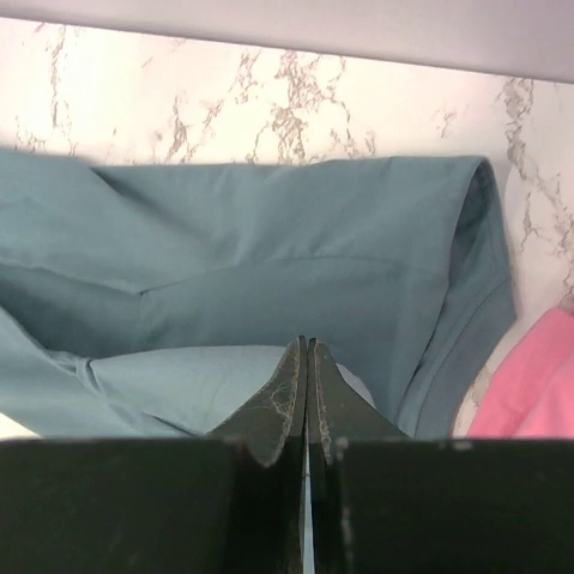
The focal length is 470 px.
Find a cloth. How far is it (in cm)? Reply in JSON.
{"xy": [89, 281], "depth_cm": 41.0}
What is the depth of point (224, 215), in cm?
36.5
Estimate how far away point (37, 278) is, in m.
0.43
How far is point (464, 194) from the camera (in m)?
0.28
